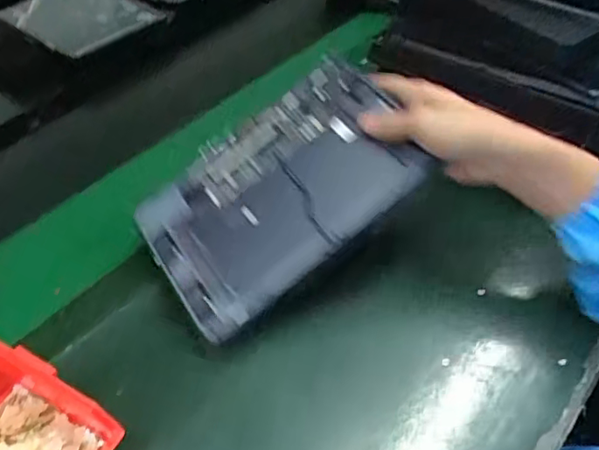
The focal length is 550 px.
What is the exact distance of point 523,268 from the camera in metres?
0.490

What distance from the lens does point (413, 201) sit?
17.51 inches

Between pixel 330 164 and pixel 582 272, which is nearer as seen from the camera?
pixel 582 272

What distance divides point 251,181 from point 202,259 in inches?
3.33

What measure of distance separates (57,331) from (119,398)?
9.3 cm

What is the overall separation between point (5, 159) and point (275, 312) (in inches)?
17.82

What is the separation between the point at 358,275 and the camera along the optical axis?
1.547 ft

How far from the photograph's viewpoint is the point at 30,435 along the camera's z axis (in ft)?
1.326

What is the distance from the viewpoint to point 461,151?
1.425ft

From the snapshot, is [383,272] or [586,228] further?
[383,272]

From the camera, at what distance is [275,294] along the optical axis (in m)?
0.446

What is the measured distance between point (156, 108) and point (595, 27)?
77.7 cm

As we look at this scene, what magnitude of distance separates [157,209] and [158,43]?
440 mm

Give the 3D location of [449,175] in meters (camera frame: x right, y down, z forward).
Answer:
(0.120, -0.040, 0.443)

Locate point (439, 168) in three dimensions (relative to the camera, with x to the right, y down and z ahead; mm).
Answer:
(111, -45, 439)

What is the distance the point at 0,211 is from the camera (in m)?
0.681

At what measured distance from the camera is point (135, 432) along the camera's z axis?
42.5cm

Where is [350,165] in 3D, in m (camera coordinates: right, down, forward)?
(0.043, -0.051, 0.469)

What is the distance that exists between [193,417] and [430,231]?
0.805ft

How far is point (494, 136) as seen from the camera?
42.7cm

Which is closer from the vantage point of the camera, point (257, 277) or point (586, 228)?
point (586, 228)
